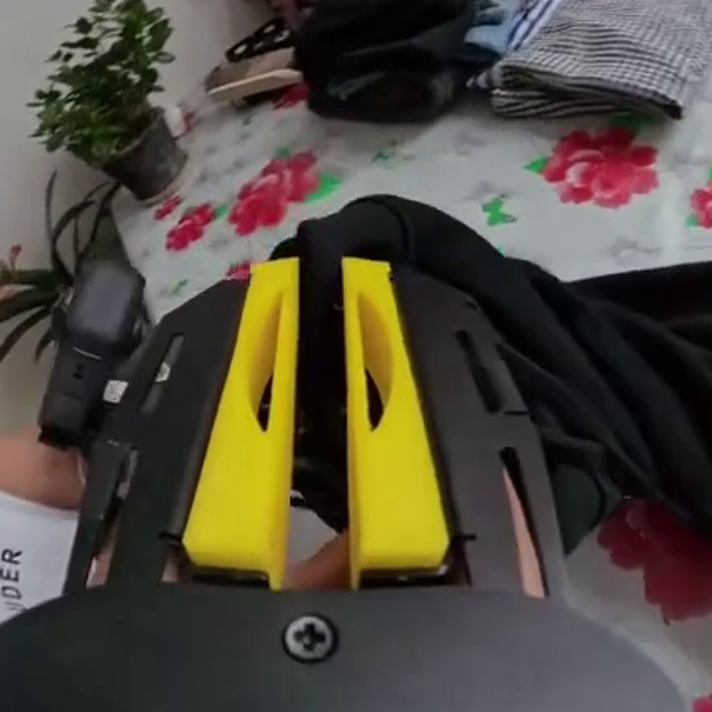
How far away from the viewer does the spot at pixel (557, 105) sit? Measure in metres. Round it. Looks like 0.55m.
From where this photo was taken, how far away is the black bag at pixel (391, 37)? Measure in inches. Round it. 24in.
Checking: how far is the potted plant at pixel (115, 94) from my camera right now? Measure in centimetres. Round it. 84cm or so.
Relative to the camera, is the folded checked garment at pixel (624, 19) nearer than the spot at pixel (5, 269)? Yes.
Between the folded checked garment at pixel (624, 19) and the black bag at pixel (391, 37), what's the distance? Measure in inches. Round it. Just about 14in.
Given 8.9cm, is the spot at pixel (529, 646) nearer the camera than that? Yes.
